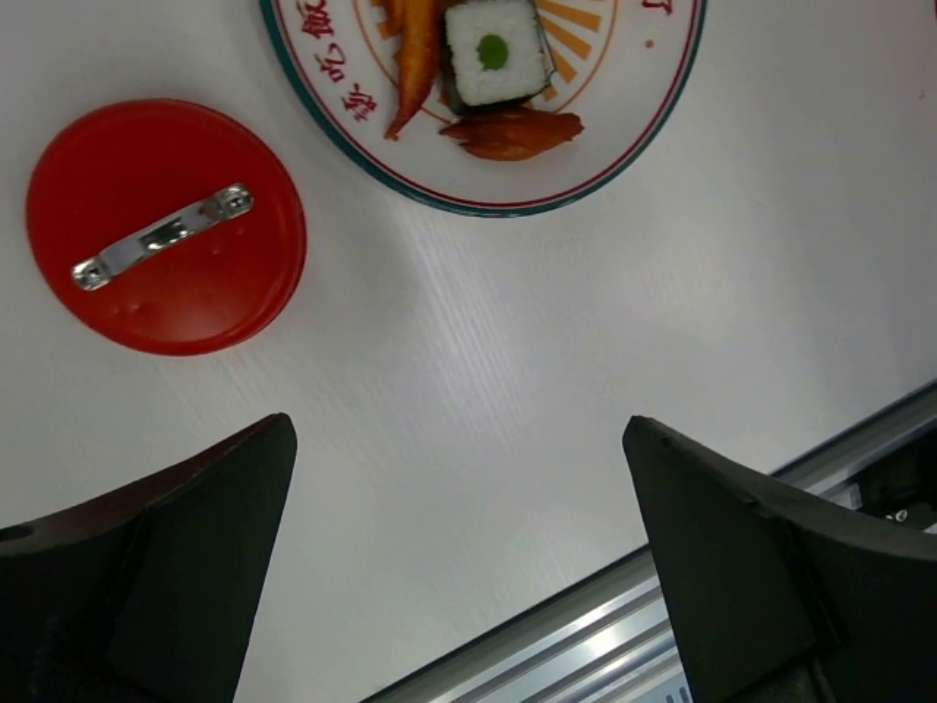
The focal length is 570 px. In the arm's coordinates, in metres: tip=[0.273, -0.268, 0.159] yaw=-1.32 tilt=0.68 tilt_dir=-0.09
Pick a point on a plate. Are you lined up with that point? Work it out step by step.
Plate: at (622, 51)
Spot straight below the gripper: (389, 328)
Offset right in the image ≈ 0.113 m
Offset up in the image ≈ 0.134 m
Image right, in the arm's axes = (cos(yaw), sin(yaw)) = (cos(-1.32), sin(-1.32)) = (0.248, -0.969)
Image up, in the arm's axes = (-sin(yaw), cos(yaw)) = (0.969, 0.248)
Move = offset right × image right + offset up × image up = 0.113 × (0.248, -0.969) + 0.134 × (0.969, 0.248) = (0.158, -0.076) m
Goal = tip + move = (0.273, -0.268) + (0.158, -0.076) = (0.431, -0.344) m
Length of the move = √(0.158² + (-0.076)²) = 0.175 m
Lined up (within 0.02 m)? 0.175 ≥ 0.02, so no
